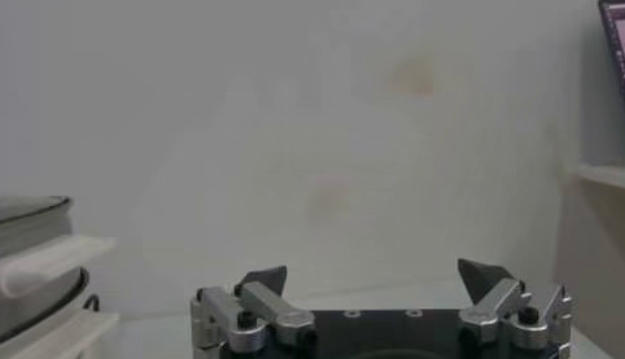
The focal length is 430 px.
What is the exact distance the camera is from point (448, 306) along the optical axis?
578mm

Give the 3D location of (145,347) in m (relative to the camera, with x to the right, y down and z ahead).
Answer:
(-0.211, 0.215, 0.569)

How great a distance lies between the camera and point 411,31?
2.056 ft

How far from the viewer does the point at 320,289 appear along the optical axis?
66.6 centimetres

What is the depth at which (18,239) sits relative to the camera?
31.4 cm

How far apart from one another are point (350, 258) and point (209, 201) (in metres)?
0.230

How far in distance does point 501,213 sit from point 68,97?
2.194 ft

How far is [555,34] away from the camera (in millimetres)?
636

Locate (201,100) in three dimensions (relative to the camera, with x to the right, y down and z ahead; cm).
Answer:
(-15.7, -11.3, 62.8)

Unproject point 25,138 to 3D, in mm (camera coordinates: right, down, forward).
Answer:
(-402, -59, 638)

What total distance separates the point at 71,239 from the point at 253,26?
0.389 m

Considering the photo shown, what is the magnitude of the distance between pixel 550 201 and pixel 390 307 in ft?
1.068

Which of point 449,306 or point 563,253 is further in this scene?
point 563,253

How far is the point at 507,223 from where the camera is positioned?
0.671 m

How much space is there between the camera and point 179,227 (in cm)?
65.1

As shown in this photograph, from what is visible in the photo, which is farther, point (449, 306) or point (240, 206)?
point (240, 206)

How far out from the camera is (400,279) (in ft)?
2.201

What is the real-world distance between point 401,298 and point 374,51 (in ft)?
1.206

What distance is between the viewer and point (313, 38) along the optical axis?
622mm

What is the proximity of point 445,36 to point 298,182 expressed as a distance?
313mm

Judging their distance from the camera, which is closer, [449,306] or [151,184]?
[449,306]
